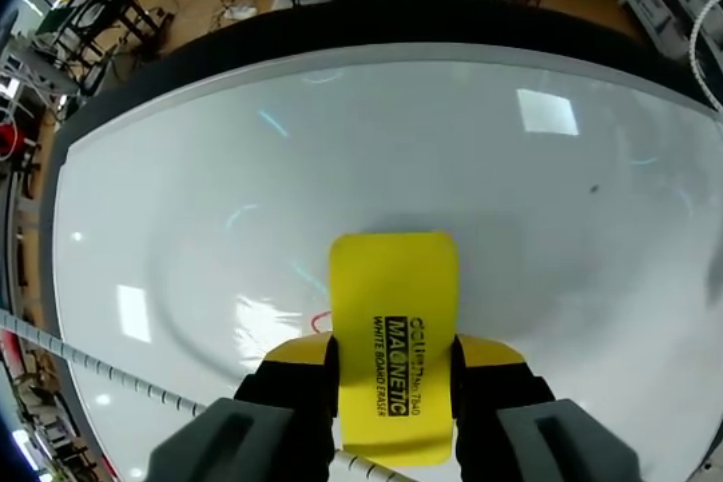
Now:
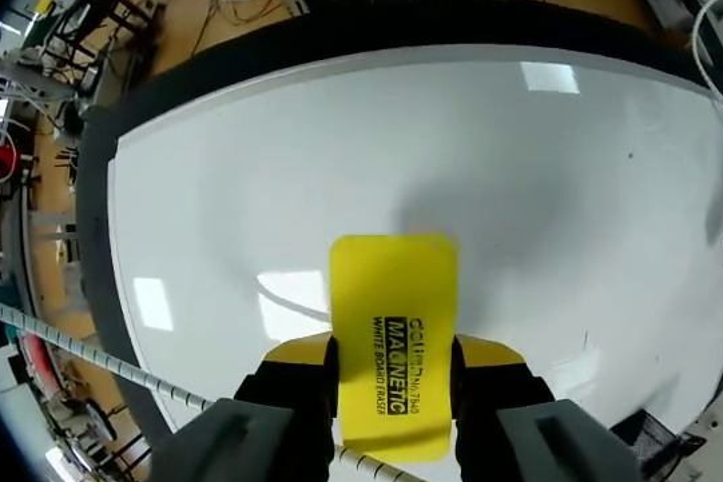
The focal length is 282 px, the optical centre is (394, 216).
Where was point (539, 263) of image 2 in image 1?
hidden
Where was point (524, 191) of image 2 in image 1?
hidden
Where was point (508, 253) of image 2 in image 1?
hidden
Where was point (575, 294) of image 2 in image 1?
hidden
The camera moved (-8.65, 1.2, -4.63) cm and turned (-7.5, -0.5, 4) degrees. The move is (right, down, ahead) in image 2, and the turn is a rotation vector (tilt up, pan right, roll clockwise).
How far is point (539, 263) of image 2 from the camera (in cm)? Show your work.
Match in image 1: hidden, so can't triangulate
Estimated depth ≈ 17.8 cm
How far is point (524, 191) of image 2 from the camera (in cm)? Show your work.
Match in image 1: hidden, so can't triangulate
Estimated depth ≈ 17.9 cm
